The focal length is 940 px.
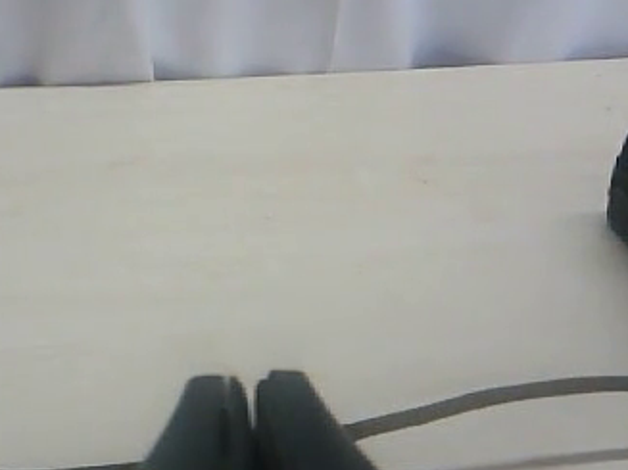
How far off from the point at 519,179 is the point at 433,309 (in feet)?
0.489

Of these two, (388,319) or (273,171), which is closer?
(388,319)

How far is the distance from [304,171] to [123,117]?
0.135 metres

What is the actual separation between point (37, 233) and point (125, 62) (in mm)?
200

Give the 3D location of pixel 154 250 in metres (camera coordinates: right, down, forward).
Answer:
(-0.082, 0.008, 0.482)

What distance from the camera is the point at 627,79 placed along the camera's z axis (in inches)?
28.00

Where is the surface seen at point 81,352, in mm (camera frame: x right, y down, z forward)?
(-102, 51, 408)

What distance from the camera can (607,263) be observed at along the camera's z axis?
49.9cm

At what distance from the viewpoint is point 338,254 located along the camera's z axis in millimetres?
490

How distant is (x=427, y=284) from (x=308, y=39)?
0.873 ft

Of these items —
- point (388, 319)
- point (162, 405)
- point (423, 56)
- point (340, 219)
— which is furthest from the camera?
point (423, 56)

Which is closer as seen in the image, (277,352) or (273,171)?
(277,352)

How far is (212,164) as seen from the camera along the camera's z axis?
56.6cm

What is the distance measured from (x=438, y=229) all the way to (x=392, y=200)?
0.036 m

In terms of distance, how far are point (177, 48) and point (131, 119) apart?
0.074m

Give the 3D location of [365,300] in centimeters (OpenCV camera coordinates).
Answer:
(2.5, 3.1, 45.7)

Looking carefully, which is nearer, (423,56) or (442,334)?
(442,334)

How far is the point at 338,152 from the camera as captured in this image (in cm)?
58.8

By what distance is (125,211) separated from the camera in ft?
1.684

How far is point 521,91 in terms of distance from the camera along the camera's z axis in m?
0.684

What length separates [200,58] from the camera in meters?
0.663

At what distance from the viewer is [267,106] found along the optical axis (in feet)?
2.097

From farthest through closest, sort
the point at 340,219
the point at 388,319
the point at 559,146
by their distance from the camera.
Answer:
the point at 559,146 → the point at 340,219 → the point at 388,319
